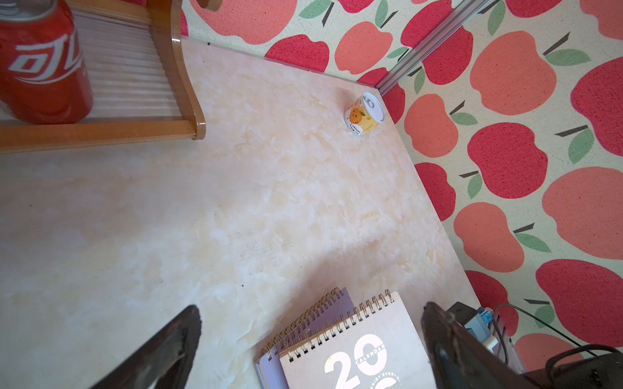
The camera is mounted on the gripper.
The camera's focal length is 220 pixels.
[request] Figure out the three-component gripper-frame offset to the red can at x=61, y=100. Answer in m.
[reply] About 0.210 m left, 0.069 m up and 0.135 m forward.
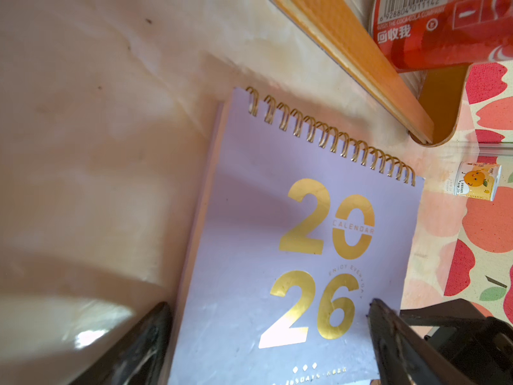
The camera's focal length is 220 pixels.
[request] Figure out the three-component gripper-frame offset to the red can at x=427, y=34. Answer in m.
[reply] About 0.097 m right, 0.108 m up and 0.093 m forward.
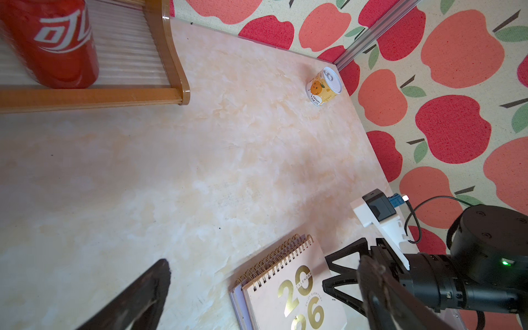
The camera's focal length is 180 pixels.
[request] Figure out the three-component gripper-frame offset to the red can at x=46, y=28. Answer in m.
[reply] About 0.167 m left, 0.110 m up and 0.110 m forward.
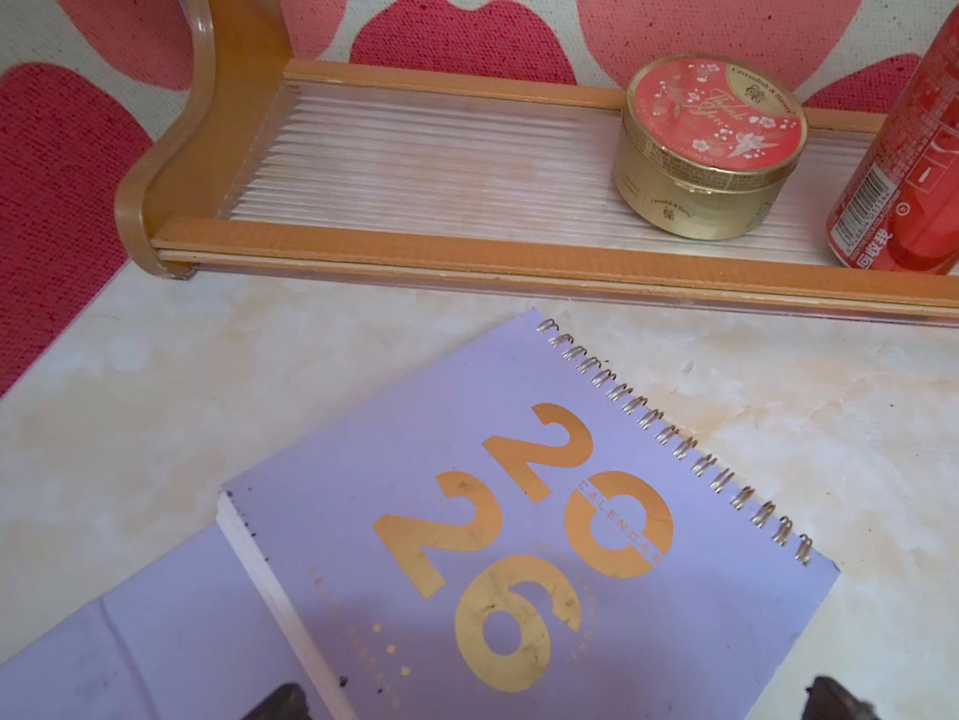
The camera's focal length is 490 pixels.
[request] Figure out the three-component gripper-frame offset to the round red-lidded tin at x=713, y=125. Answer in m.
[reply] About 0.086 m right, 0.105 m up and 0.230 m forward.
